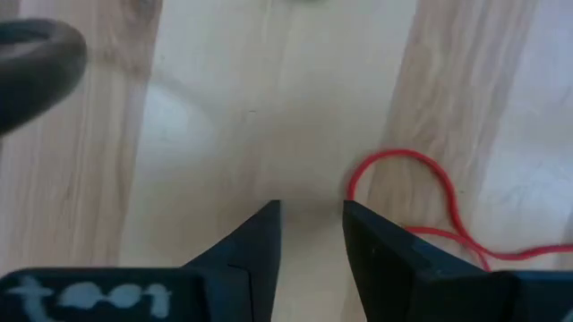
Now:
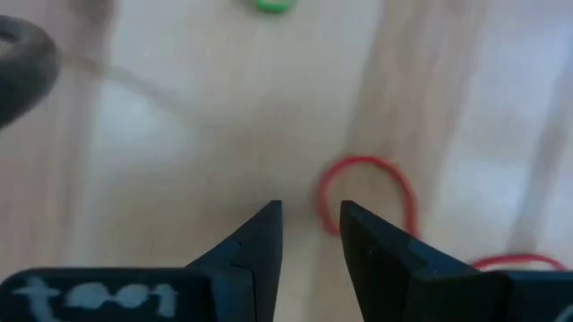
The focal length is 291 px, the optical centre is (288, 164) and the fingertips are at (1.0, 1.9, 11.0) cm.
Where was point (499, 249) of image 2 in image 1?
[554, 238]
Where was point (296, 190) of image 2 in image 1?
[325, 184]
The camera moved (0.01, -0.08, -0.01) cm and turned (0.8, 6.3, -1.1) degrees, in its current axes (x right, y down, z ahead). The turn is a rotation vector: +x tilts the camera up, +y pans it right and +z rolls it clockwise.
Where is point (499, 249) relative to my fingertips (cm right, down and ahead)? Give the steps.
In image 1: (554, 238)
Lens distortion: small
Without the rotation = (554, 238) rotated by (-0.8, -6.3, 1.1) degrees = (500, 240)
Parallax in y = 240 - 249 = -9 px, too small to triangulate
Depth ≈ 13.3 cm
Right of the camera ≈ 9.8 cm
Down from the camera ≈ 3.9 cm
From the fingertips = (right, down, depth) - fingertips = (9.8, 3.9, 13.3) - (1.0, 1.9, 11.0) = (8.8, 2.0, 2.3) cm
Would closing now pinch that exact spot? no
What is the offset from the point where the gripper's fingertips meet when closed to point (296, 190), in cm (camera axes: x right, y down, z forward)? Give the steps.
In image 1: (325, 184)
Lens distortion: small
Without the rotation = (325, 184) rotated by (-0.8, -6.3, 1.1) degrees = (292, 188)
Parallax in x = 292 - 296 = -4 px, too small to triangulate
Depth ≈ 11.0 cm
Right of the camera = (x - centre x) × depth / focal length = (296 - 288) × 11.0 / 291 = 0.3 cm
Down from the camera = (y - centre y) × depth / focal length = (190 - 164) × 11.0 / 291 = 1.0 cm
From the fingertips = (right, down, depth) - fingertips = (0.3, 1.0, 11.0) - (1.0, 1.9, 11.0) = (-0.7, -0.9, 0.0) cm
Would closing now pinch that exact spot? yes
